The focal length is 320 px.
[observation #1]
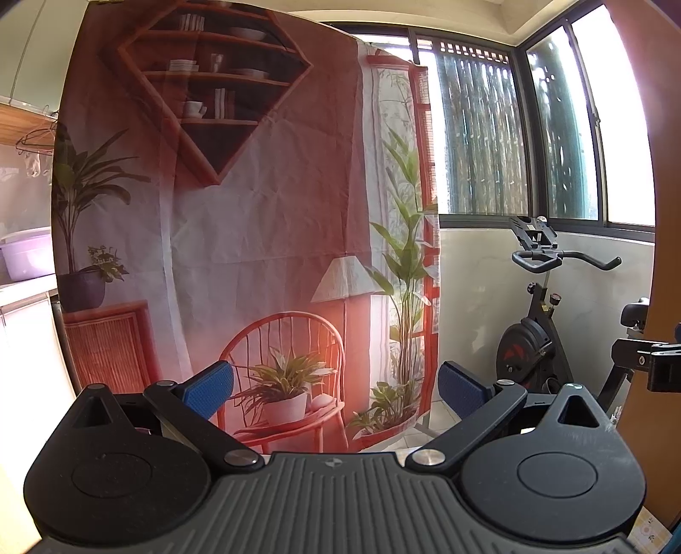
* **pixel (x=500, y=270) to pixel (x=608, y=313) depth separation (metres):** 0.544
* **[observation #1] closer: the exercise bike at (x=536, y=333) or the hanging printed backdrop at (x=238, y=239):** hanging printed backdrop
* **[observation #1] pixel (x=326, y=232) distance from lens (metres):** 0.862
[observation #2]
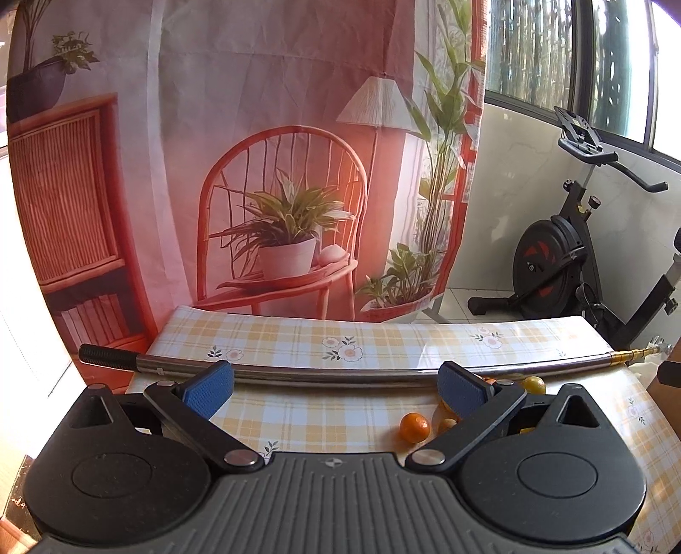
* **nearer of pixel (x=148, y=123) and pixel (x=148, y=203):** pixel (x=148, y=123)
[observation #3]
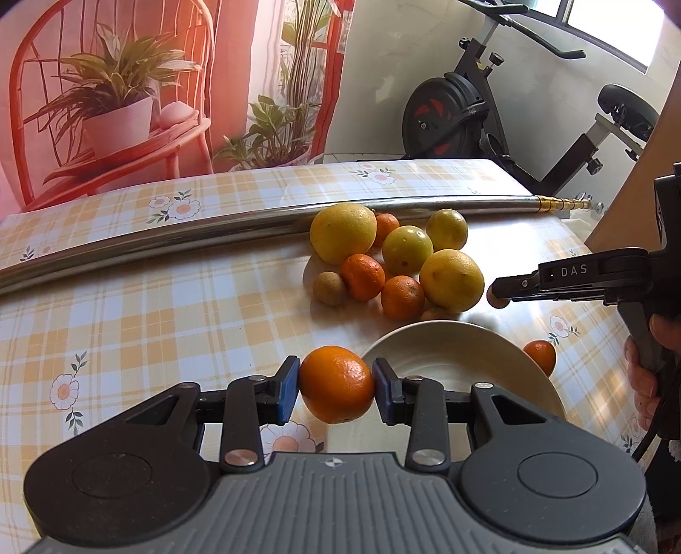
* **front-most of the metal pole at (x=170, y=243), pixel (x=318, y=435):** pixel (x=318, y=435)
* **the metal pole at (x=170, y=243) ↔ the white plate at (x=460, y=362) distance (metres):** 0.269
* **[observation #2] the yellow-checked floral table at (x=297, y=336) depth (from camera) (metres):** 0.521
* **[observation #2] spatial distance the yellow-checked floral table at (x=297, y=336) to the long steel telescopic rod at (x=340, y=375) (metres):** 0.132
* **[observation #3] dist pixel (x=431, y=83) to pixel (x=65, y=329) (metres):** 1.409
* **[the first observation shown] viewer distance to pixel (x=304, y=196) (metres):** 0.810
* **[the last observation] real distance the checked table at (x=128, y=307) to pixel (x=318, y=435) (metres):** 0.186
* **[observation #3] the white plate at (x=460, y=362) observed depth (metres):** 0.239
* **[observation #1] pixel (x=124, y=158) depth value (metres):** 0.530
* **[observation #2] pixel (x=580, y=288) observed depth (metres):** 0.784
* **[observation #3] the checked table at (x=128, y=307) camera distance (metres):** 0.229
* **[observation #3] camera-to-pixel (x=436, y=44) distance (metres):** 1.106
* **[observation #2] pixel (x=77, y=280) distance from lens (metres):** 0.424
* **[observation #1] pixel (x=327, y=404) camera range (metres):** 0.949
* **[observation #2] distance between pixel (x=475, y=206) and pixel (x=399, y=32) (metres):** 1.007
